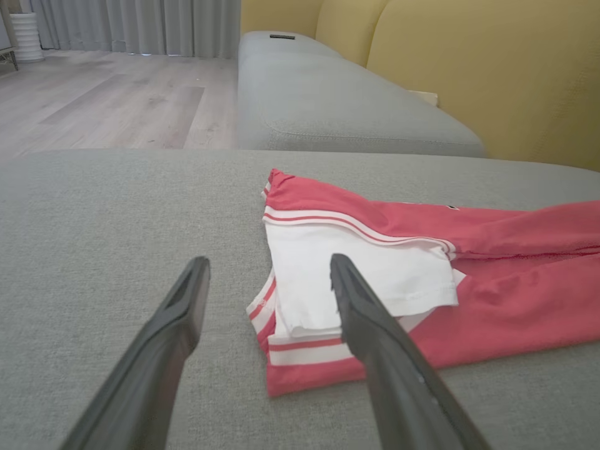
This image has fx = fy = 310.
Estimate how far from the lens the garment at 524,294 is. around 9.5 inches
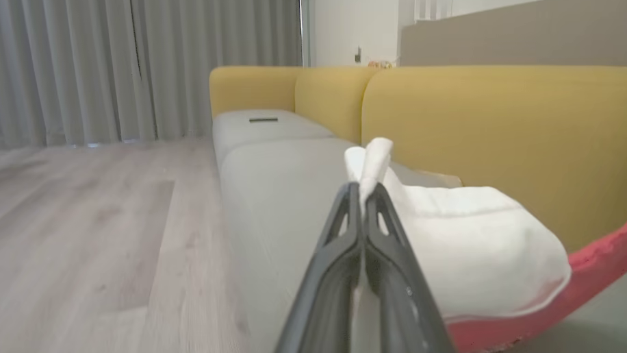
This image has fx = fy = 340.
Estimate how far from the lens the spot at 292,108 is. around 107.2 inches
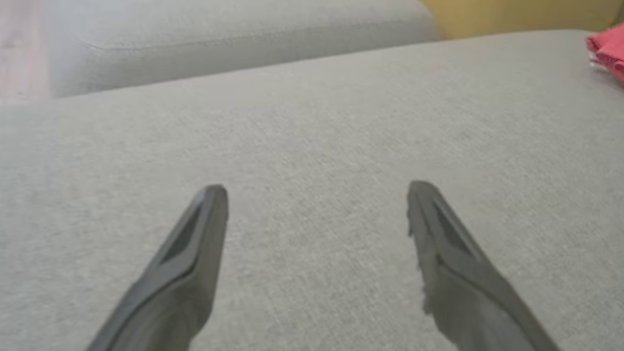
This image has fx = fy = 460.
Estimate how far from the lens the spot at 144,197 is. around 9.3 inches
